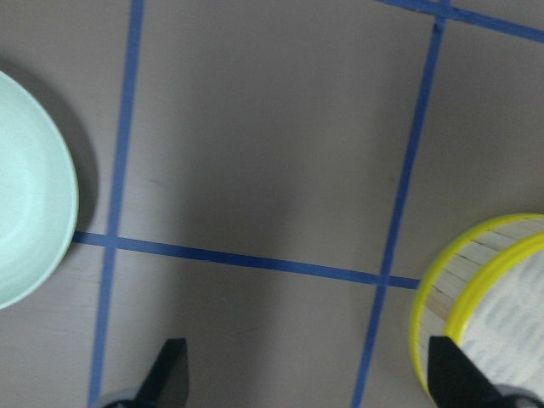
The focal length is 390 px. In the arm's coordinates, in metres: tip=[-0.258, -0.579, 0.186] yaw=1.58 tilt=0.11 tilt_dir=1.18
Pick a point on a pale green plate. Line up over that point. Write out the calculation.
Pale green plate: pixel (38, 183)
Spot straight below the gripper: (267, 239)
Gap right in the picture ≈ -0.184 m
Gap up in the picture ≈ 0.054 m
Picture right, in the arm's axes = (cos(yaw), sin(yaw)) = (cos(1.58), sin(1.58)) = (-0.009, 1.000)
Picture up, in the arm's axes = (-sin(yaw), cos(yaw)) = (-1.000, -0.009)
Move = gap right × picture right + gap up × picture up = -0.184 × (-0.009, 1.000) + 0.054 × (-1.000, -0.009) = (-0.052, -0.184) m
Goal = tip + move = (-0.258, -0.579) + (-0.052, -0.184) = (-0.310, -0.763) m
Distance to move = √((-0.052)² + (-0.184)²) = 0.191 m
Lined up already (within 0.02 m)? 0.191 ≥ 0.02, so no
